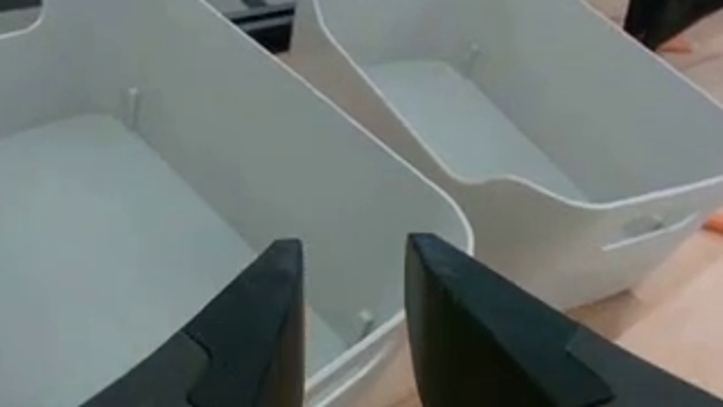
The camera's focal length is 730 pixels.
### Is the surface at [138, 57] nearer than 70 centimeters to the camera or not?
Yes.

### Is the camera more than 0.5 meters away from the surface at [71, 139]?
No.

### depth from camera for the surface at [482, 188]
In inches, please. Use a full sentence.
The distance between the lens and the surface at [482, 188] is 10.6 inches.

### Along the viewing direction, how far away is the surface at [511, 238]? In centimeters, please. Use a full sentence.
The range from the camera to the surface at [511, 238] is 27.1 centimeters.

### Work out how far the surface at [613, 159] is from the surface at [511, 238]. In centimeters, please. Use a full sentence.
Taking depth into account, the surface at [613, 159] and the surface at [511, 238] are 14.7 centimeters apart.

